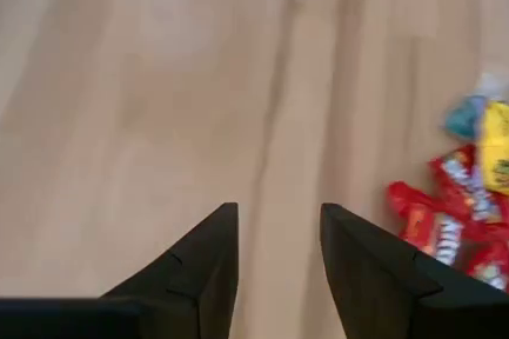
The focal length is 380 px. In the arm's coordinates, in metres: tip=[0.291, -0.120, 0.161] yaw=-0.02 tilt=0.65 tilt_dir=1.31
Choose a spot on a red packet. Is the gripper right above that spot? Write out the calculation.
Red packet: pixel (484, 210)
Going straight down, the gripper lands at: (224, 248)
Gap right in the picture ≈ 0.200 m
Gap up in the picture ≈ 0.029 m
Picture right, in the arm's axes = (cos(yaw), sin(yaw)) = (cos(-0.02), sin(-0.02)) = (1.000, -0.020)
Picture up, in the arm's axes = (-sin(yaw), cos(yaw)) = (0.020, 1.000)
Move = gap right × picture right + gap up × picture up = 0.200 × (1.000, -0.020) + 0.029 × (0.020, 1.000) = (0.201, 0.025) m
Goal = tip + move = (0.291, -0.120) + (0.201, 0.025) = (0.492, -0.095) m
Length of the move = √(0.201² + 0.025²) = 0.203 m
Lined up (within 0.02 m)? 0.203 ≥ 0.02, so no
